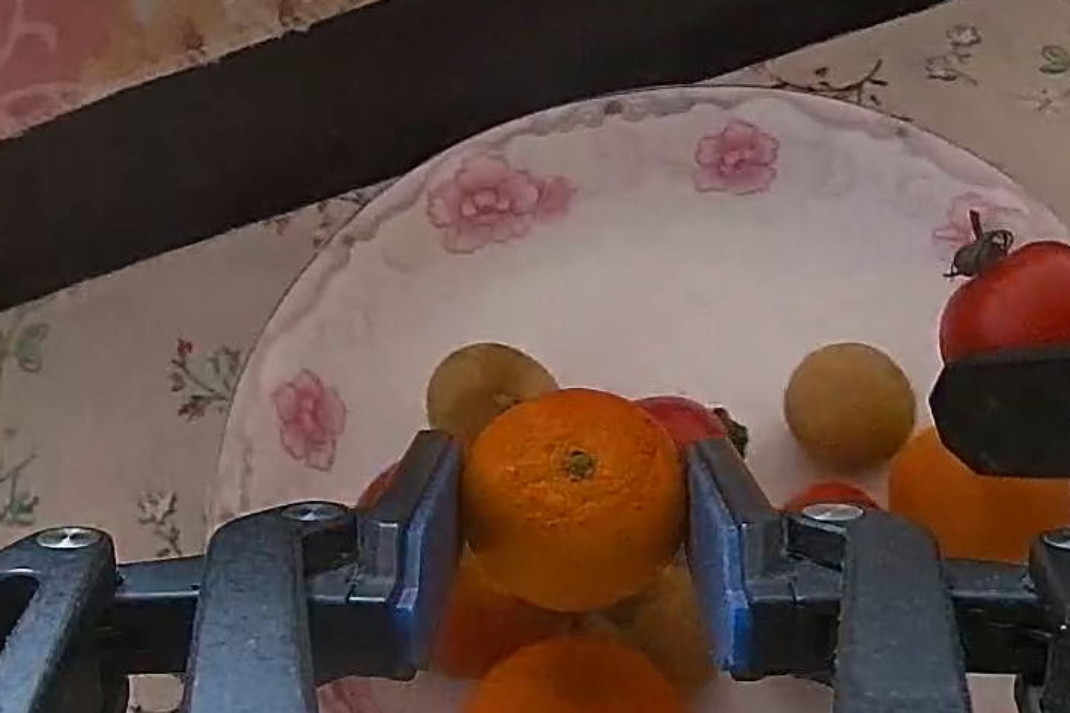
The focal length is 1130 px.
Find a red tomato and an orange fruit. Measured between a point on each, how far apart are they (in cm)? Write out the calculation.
Red tomato: pixel (1042, 297), depth ≈ 15.2 cm
Orange fruit: pixel (574, 486), depth ≈ 13.7 cm
Gap across the image ≈ 7.1 cm
Depth gap = 15.2 - 13.7 = 1.5 cm
Total distance = sqrt(gap across the image^2 + depth gap^2) = sqrt(7.1^2 + 1.5^2) = 7.3 cm
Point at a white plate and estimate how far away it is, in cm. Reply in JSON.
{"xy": [665, 241], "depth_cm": 25.7}
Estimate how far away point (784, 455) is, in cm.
22.1
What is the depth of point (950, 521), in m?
0.184
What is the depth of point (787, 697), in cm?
18.8
